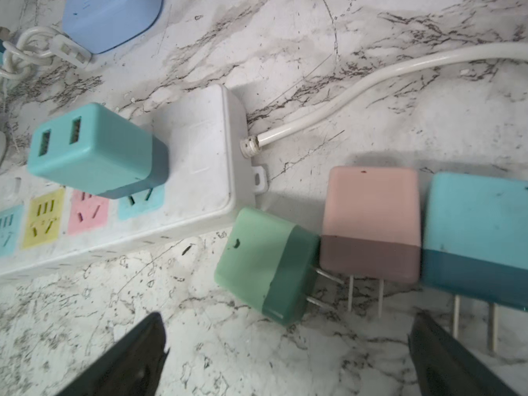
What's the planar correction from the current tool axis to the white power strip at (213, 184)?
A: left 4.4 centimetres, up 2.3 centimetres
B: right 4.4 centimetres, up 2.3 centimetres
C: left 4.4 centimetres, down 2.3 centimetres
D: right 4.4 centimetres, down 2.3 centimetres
A
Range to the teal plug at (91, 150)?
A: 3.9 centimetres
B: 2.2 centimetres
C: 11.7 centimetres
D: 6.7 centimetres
C
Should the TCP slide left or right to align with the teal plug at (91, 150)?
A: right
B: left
B
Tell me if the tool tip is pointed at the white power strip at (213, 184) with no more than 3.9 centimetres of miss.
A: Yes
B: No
B
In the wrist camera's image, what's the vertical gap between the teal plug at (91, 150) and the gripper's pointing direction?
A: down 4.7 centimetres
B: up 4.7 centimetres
B
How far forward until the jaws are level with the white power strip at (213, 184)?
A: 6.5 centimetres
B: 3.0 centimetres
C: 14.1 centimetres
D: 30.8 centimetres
A
